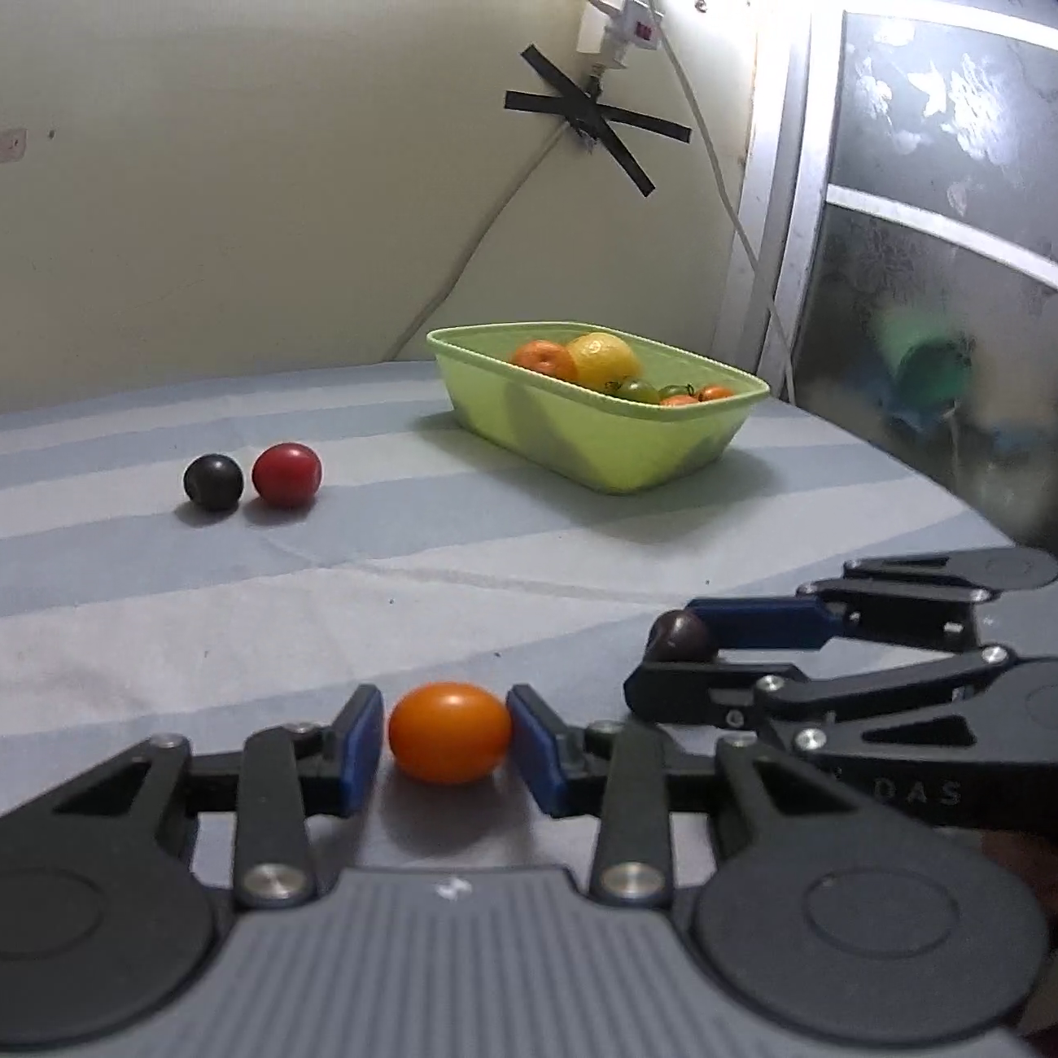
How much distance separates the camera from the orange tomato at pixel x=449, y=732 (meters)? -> 0.132 m
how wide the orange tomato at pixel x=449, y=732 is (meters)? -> 0.029 m
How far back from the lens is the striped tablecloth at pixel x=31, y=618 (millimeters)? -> 181 mm
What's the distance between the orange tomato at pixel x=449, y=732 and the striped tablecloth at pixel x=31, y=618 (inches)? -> 6.4 in
